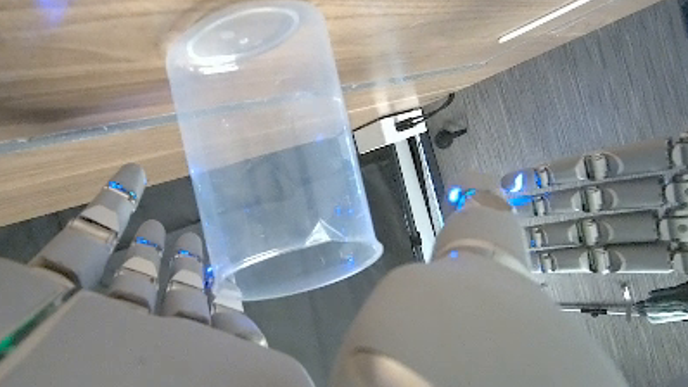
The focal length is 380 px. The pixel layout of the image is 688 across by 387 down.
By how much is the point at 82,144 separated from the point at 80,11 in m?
0.129

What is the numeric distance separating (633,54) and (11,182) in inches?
72.28

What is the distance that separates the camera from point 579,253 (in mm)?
307

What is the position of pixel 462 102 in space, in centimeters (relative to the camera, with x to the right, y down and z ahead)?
(49.2, -36.0, 187.0)

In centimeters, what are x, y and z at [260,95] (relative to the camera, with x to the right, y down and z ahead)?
(-3.0, -3.1, 13.2)

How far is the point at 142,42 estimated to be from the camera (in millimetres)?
128

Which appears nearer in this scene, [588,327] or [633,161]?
[633,161]

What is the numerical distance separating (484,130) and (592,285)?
27.47 inches

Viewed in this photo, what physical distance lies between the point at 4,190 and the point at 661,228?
1.397ft

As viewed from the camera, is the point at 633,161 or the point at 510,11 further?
the point at 510,11

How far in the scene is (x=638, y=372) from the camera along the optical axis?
5.564ft

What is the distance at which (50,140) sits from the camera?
175 mm

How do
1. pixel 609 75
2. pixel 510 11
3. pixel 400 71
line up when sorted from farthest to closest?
pixel 609 75 > pixel 400 71 > pixel 510 11

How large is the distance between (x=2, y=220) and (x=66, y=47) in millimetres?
314

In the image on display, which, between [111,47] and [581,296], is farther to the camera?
[581,296]

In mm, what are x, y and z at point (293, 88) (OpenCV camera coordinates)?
(-19, -33, 135)

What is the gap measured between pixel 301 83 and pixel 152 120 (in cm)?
12.5

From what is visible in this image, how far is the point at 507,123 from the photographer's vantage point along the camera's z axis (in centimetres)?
179.6

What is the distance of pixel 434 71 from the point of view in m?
0.443

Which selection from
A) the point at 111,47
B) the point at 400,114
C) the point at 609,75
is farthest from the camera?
the point at 609,75

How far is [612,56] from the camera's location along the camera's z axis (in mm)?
1598

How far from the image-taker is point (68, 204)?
36.2 centimetres

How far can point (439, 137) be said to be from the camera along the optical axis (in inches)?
76.55
